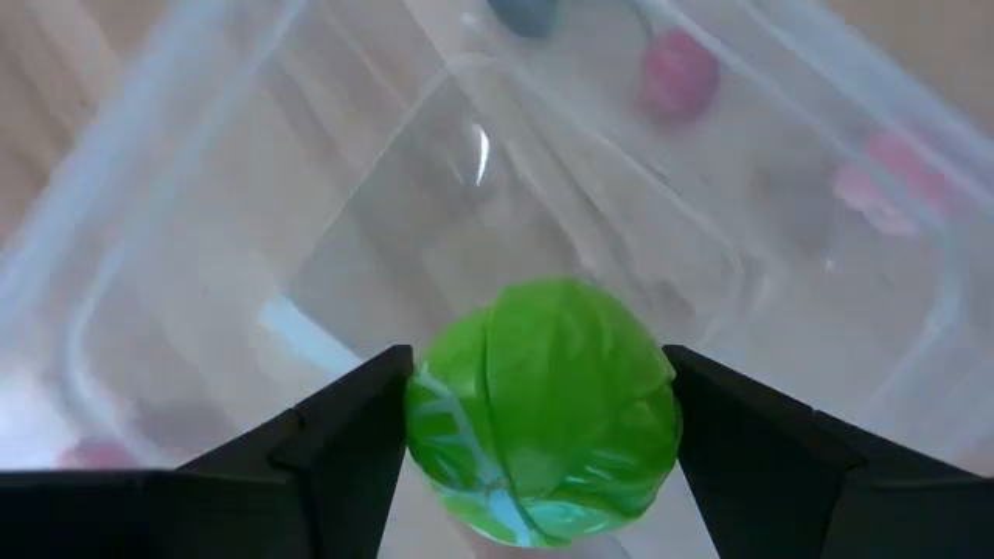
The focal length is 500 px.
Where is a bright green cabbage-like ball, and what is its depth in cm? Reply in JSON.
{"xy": [542, 412], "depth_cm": 8.1}
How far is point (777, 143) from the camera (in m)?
0.156
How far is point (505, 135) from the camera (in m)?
0.161
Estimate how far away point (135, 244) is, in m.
0.171
